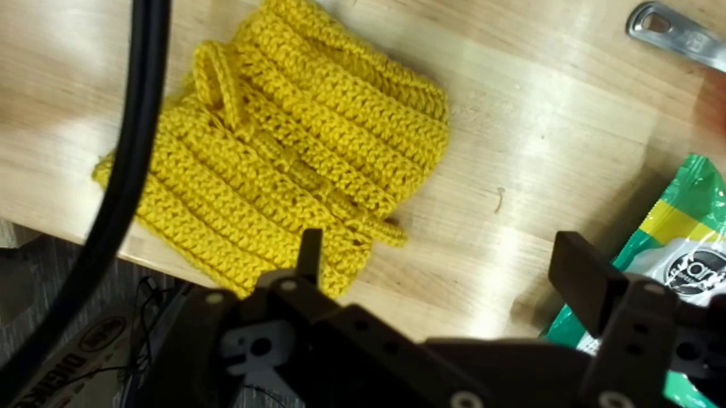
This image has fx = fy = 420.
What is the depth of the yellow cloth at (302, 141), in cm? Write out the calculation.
True span: about 17.8 cm
Edge pixels: (211, 276), (368, 45)
Apparent span = sqrt((368 - 211)^2 + (276 - 45)^2) = 279 px
Depth = focal length * true span / apparent span = 420 * 17.8 / 279 = 26.8 cm
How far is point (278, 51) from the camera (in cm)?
23.9
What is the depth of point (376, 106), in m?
0.245
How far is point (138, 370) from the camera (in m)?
1.453
